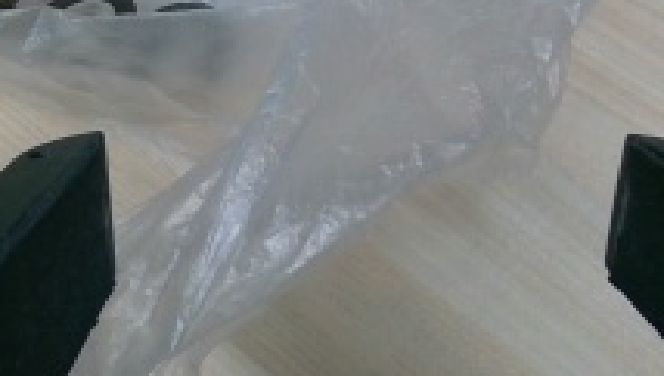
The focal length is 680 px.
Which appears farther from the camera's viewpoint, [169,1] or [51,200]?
[169,1]

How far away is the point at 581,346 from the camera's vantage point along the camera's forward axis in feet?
0.599

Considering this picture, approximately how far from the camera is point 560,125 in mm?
201

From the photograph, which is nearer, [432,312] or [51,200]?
[51,200]

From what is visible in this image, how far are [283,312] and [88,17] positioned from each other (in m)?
0.105

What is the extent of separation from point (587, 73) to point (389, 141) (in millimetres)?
66

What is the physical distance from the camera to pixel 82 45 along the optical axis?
0.197 m

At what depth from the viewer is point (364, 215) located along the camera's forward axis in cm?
18.9

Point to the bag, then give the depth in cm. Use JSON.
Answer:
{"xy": [376, 69], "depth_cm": 20.1}

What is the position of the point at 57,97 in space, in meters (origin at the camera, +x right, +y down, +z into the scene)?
(-0.083, -0.027, 0.198)

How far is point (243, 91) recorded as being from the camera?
20.0 centimetres

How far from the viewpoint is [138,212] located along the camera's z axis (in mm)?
188

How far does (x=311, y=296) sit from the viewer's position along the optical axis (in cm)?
18.4

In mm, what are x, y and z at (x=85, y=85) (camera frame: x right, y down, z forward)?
(-74, -31, 198)

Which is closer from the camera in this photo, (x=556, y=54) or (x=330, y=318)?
(x=330, y=318)

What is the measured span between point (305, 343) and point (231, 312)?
0.069 ft

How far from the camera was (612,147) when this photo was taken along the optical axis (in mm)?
199
